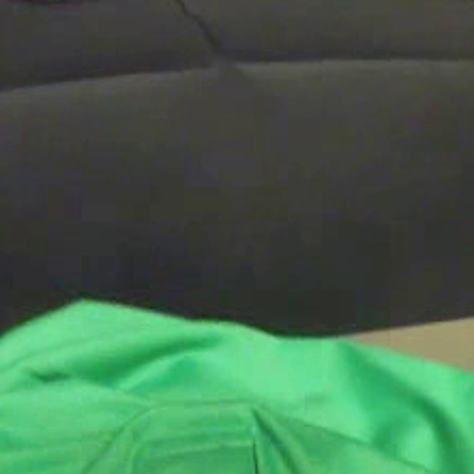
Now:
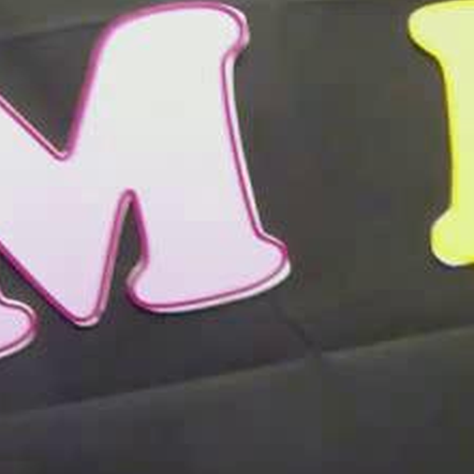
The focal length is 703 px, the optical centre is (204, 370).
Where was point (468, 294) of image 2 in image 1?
[422, 30]
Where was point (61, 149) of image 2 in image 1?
out of view
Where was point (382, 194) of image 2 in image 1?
out of view
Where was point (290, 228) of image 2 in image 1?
out of view
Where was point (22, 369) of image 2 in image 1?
out of view
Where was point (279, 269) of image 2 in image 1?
out of view
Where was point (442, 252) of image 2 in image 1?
out of view
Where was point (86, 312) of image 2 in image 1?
out of view
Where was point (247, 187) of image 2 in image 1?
out of view
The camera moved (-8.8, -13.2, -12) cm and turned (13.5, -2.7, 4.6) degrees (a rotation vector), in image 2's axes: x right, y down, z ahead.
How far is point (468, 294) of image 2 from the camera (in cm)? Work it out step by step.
Match in image 1: (422, 30)
Lens distortion: too large to triangulate
Depth by eye ≈ 70.3 cm
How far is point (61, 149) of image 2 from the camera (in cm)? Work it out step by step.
Match in image 1: out of view, so can't triangulate
Depth by eye ≈ 56.1 cm
